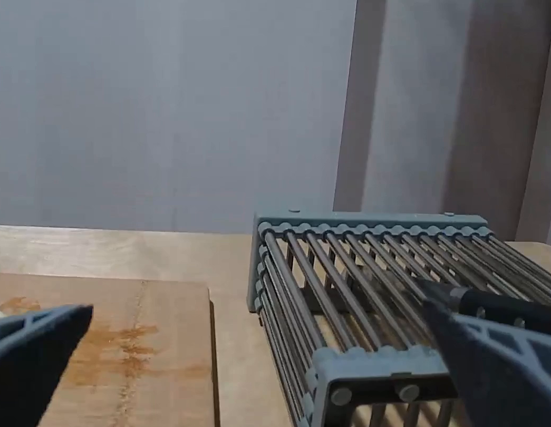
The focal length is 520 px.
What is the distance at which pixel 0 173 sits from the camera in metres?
1.64

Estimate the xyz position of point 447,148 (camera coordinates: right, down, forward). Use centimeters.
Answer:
(62.4, -22.6, 184.2)

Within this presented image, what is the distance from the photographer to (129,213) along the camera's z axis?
1741 millimetres

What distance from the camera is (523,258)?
409 millimetres

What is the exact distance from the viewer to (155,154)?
5.538 feet

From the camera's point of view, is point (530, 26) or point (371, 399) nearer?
point (371, 399)

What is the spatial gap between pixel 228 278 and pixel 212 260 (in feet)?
0.14

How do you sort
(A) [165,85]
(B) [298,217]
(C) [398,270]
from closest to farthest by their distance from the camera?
(C) [398,270] < (B) [298,217] < (A) [165,85]

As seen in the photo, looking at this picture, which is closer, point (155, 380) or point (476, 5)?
point (155, 380)

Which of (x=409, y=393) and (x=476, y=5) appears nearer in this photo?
(x=409, y=393)

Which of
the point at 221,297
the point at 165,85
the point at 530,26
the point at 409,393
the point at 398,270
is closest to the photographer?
the point at 409,393

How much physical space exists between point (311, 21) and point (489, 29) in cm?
70.3

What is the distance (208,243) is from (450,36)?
1465mm

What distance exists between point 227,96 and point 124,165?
452mm

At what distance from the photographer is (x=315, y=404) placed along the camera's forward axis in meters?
0.24

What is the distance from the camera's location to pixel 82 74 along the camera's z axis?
1577 mm

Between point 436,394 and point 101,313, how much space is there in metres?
0.26

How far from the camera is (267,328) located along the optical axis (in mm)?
407

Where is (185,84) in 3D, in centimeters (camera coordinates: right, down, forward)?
(-25.9, -37.3, 146.4)

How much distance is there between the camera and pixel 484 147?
1.86 meters

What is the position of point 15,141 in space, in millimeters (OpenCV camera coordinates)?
(-853, -230, 1613)

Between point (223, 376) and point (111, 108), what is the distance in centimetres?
142.4

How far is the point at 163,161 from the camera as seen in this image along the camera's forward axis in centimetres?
169.8
